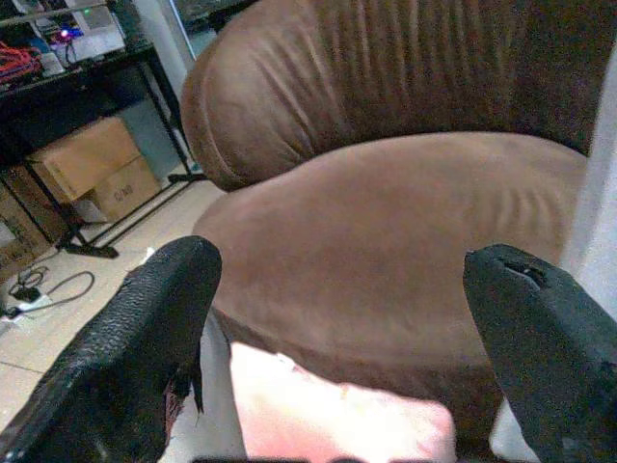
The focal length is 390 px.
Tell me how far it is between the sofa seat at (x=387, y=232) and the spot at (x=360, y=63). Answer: 0.444 meters
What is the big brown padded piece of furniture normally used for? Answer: Sitting on
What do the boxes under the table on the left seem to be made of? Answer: They seem to be made of brown cardboard.
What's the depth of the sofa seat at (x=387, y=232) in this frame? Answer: 0.480 meters
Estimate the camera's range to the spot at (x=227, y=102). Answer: 0.752 meters
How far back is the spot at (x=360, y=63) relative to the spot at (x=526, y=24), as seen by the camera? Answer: 0.179 meters
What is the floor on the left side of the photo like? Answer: It is a pale, light-coloured floor that looks tiled.
